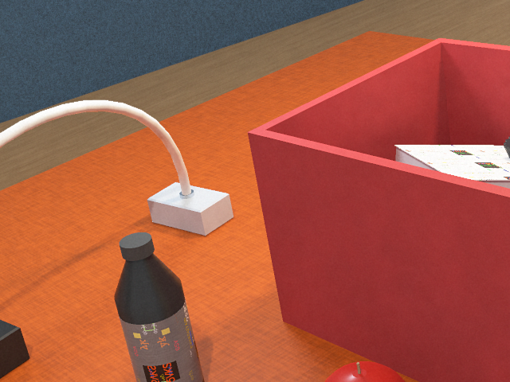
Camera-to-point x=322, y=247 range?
That's 93.3 centimetres.
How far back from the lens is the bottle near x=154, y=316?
The bottle near x=154, y=316 sits about 87.8 centimetres away.
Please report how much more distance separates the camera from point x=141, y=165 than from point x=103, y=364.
Just about 49.2 centimetres.
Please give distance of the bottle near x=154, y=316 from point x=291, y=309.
Best guess: 19.0 centimetres.
